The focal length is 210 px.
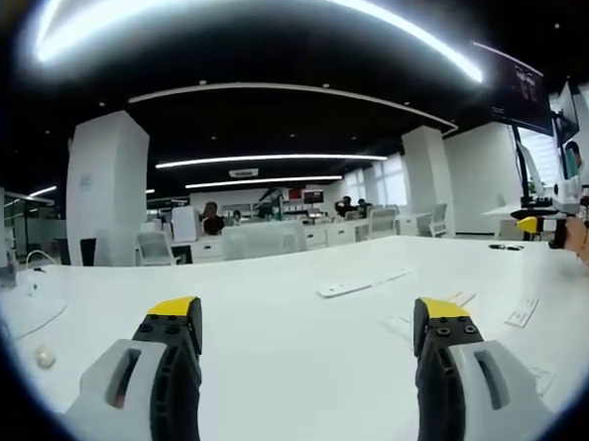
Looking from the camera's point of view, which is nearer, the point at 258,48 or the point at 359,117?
the point at 258,48

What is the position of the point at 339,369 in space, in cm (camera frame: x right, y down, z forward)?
(5.2, 18.0, 20.2)

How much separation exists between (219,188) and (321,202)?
2495 mm

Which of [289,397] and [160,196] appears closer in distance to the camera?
[289,397]

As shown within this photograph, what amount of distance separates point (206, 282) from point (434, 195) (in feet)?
13.501

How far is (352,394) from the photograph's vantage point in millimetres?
152

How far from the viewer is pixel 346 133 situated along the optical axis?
156.76 inches

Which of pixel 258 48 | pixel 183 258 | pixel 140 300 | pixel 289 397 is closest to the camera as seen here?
pixel 289 397

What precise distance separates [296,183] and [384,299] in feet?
15.727

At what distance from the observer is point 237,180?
4.894 meters

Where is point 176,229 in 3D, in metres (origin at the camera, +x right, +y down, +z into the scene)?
(-1.385, 0.107, 2.187)

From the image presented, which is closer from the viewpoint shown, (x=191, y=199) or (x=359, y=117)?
(x=359, y=117)

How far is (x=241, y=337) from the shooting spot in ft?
0.991

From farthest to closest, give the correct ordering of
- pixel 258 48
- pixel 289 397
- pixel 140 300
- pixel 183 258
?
pixel 183 258, pixel 258 48, pixel 140 300, pixel 289 397

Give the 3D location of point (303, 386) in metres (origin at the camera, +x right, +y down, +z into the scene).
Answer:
(0.008, 0.184, 0.177)

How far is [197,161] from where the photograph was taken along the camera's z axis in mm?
4283

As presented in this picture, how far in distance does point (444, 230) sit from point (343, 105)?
9.218 feet

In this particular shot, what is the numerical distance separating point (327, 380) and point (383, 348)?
9.4 centimetres

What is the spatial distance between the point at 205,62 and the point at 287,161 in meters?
3.255

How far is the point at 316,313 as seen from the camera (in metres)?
0.382

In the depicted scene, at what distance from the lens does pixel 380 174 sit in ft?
17.332

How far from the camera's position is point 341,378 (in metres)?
0.184

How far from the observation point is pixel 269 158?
468.0 centimetres
